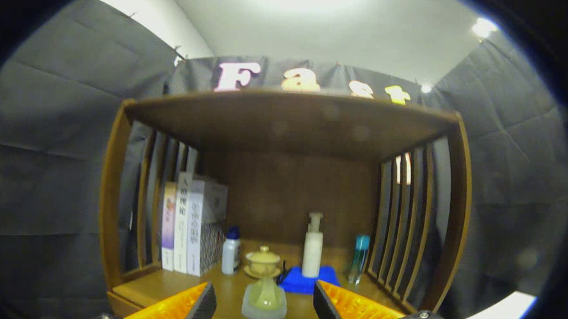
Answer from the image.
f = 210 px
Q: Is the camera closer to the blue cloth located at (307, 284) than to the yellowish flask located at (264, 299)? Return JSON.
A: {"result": false}
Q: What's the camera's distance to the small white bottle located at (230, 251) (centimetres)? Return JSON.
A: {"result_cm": 41.0}
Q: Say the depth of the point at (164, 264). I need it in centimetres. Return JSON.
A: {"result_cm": 36.3}
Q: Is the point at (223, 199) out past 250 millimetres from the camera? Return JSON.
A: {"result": true}
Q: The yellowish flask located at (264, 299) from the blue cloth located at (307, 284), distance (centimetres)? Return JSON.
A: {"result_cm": 15.1}
